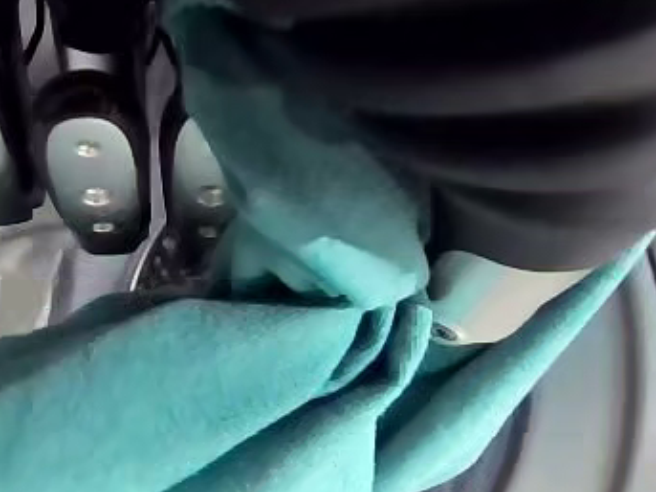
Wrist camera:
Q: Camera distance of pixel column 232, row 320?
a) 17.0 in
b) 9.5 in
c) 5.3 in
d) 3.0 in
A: d
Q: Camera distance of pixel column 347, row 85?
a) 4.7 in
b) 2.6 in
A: b
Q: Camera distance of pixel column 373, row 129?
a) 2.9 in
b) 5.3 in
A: a
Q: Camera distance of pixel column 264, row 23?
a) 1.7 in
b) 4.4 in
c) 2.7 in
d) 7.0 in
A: c
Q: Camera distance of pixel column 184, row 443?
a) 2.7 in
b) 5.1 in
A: a
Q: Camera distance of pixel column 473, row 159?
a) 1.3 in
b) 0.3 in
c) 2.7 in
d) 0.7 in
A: c
